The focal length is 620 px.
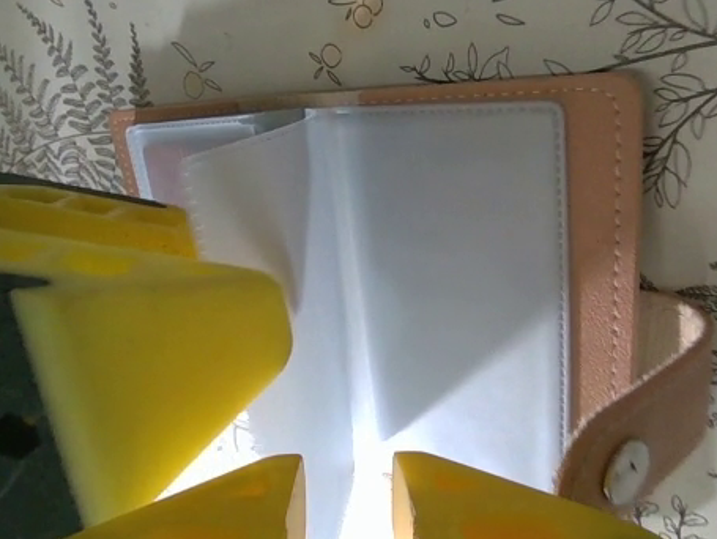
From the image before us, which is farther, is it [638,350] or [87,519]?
[638,350]

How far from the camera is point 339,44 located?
141mm

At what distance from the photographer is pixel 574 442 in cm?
8.5

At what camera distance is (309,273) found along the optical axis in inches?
5.27

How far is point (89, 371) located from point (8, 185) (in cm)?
6.8

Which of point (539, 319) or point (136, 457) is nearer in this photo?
point (136, 457)

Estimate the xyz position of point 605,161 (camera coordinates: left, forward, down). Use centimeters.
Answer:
(-4.3, 10.7, -1.9)

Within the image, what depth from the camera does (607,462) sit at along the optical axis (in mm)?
87

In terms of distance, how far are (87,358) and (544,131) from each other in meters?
0.084

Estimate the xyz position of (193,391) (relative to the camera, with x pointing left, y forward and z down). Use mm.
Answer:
(22, 82, 16)

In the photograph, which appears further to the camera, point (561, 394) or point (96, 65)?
point (96, 65)

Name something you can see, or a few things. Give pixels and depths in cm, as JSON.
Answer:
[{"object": "card holder", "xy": [604, 249], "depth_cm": 11.3}]

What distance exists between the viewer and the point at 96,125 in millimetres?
212

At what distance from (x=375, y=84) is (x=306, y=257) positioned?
4.3cm

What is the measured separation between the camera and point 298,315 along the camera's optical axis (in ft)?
0.441

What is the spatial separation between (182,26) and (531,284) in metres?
0.120

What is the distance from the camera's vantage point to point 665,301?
115 millimetres

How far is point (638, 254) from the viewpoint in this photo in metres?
0.112
